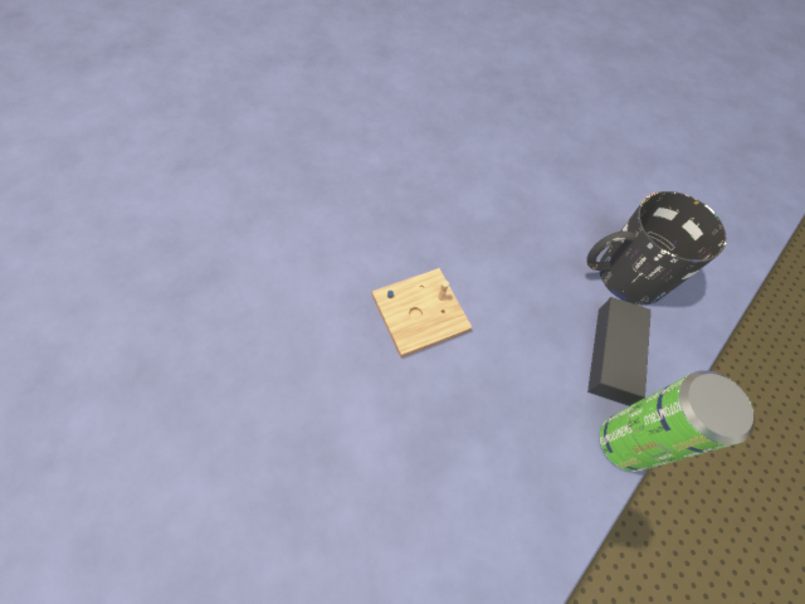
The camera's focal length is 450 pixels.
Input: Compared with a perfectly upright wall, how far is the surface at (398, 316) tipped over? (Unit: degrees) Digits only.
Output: 90
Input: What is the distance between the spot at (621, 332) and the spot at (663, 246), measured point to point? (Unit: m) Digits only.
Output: 0.140
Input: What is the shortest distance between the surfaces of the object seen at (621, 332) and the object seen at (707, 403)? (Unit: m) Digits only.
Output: 0.012
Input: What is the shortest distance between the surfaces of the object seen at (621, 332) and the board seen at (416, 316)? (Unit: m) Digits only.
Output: 0.129
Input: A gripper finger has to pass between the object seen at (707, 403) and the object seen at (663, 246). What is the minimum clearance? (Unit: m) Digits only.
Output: 0.130
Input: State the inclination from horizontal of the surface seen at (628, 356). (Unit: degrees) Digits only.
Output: 0
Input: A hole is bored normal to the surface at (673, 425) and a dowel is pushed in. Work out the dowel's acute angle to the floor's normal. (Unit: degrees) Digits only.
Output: 90
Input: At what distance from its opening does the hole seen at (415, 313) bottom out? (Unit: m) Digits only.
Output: 0.006
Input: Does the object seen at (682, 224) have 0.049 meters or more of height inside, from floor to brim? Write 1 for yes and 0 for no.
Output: 1
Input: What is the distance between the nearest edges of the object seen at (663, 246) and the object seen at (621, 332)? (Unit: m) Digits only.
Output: 0.020
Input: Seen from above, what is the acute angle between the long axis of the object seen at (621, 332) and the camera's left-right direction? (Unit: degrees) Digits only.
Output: 72
